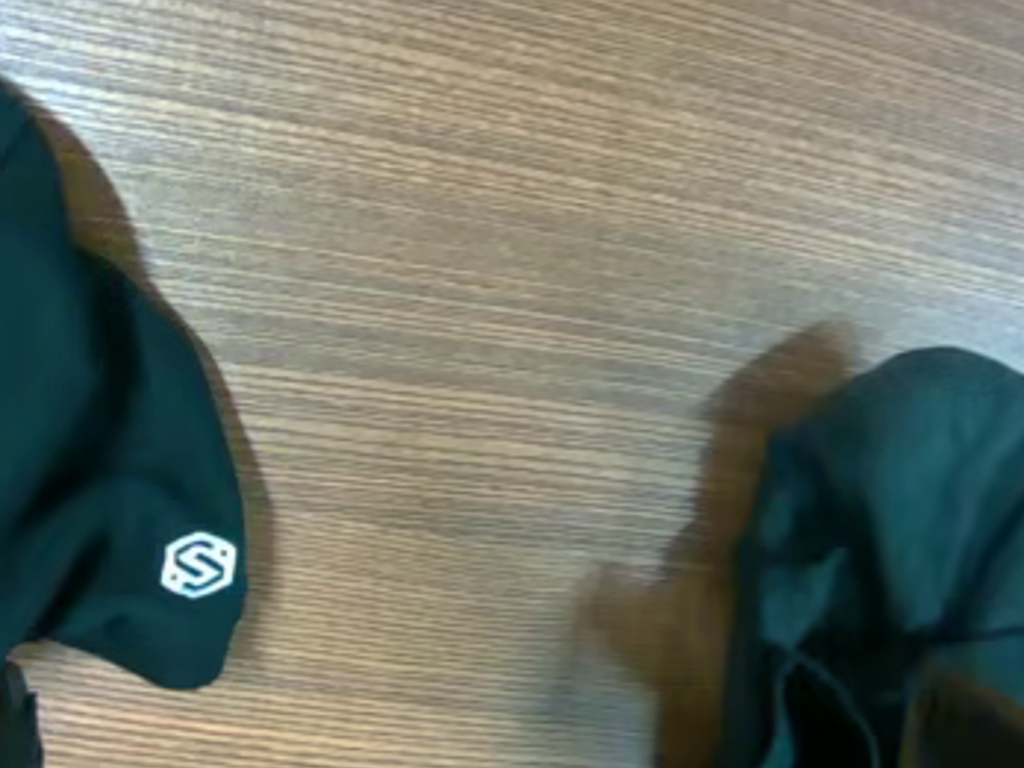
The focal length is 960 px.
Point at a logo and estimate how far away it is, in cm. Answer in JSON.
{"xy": [198, 560], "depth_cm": 24.3}
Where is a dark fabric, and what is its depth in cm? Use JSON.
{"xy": [919, 551], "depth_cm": 26.1}
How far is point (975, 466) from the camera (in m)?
0.262
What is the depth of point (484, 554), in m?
0.283
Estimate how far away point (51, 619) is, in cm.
24.2
